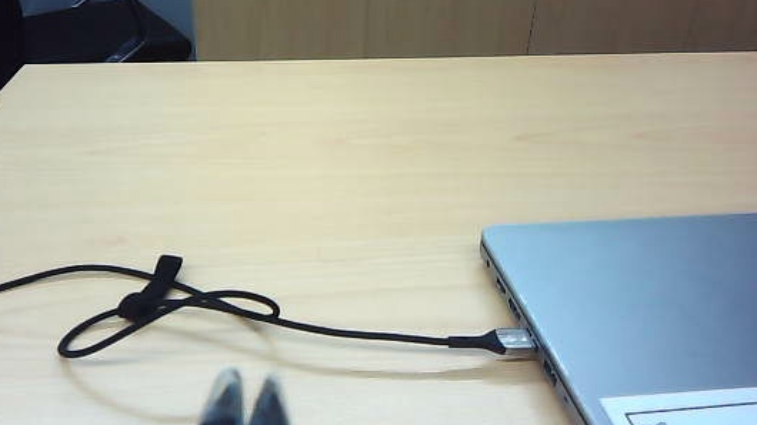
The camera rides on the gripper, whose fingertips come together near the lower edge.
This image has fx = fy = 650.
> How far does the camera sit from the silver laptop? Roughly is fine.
I'd estimate 328 mm.
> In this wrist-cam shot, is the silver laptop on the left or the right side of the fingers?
Looks like right.
